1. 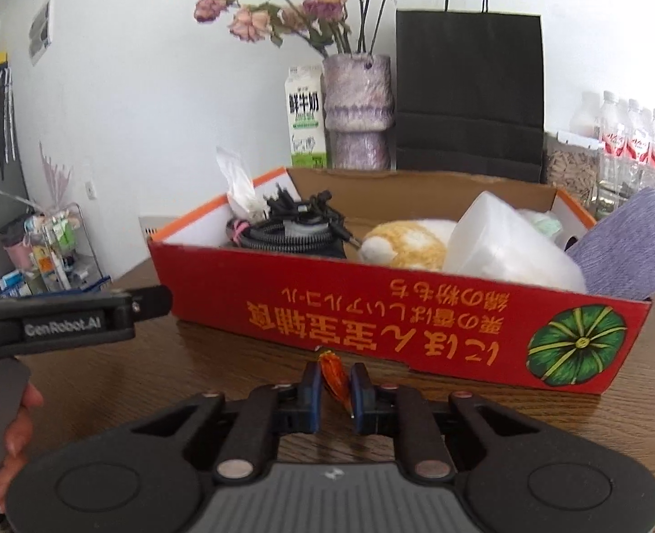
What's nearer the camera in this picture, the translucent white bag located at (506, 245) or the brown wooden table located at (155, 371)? the translucent white bag
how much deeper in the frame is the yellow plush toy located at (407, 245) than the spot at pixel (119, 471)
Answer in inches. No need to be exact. around 7 in
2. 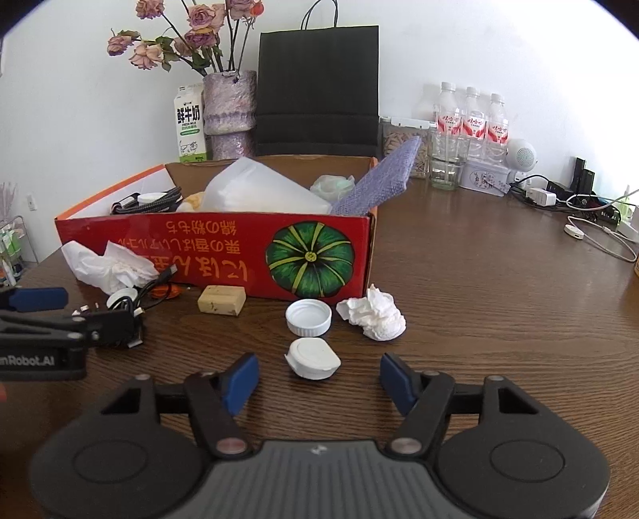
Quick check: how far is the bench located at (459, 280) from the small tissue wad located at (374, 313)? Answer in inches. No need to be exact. around 5 in
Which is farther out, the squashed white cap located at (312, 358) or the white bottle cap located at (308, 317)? the white bottle cap
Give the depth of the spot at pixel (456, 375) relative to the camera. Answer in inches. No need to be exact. around 6 in
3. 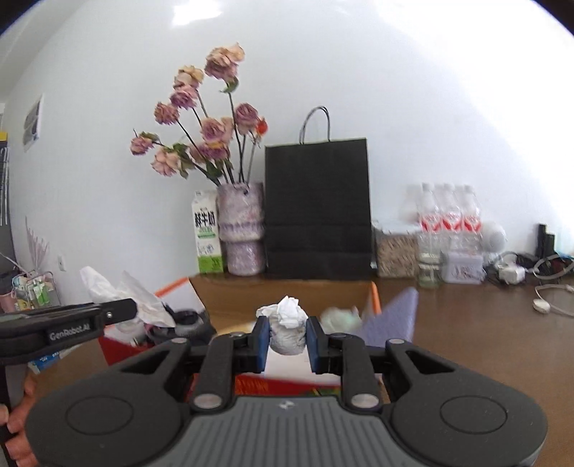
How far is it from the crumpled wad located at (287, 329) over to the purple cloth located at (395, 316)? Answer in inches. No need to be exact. around 5 in
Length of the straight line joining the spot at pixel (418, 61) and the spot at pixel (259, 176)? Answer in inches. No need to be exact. around 23 in
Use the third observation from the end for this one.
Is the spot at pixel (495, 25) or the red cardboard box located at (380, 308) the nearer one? the red cardboard box located at (380, 308)
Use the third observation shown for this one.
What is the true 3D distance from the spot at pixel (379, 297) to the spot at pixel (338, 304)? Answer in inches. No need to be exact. around 6 in
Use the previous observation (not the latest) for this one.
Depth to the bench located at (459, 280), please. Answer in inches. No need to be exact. around 10 in
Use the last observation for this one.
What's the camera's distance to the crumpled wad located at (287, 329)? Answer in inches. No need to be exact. around 5 in
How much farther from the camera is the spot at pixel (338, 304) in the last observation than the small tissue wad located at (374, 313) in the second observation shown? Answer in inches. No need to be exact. 9 in
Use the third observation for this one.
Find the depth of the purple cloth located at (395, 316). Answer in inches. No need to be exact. around 9 in
